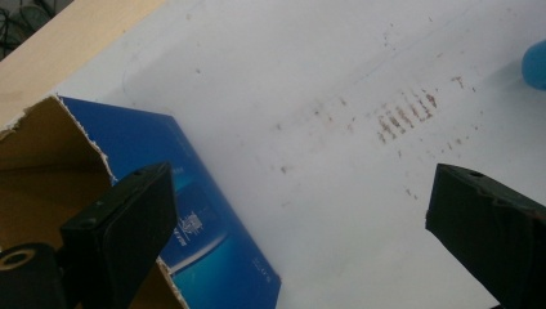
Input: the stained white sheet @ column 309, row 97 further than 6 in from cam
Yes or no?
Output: Yes
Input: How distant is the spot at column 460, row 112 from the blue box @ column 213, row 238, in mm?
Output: 291 mm
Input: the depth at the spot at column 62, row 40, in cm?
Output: 36.2 cm
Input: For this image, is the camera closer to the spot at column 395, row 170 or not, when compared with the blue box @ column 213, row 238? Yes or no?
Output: No
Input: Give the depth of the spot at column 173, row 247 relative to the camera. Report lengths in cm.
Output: 20.0 cm
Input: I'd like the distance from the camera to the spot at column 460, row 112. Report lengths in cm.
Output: 30.2 cm
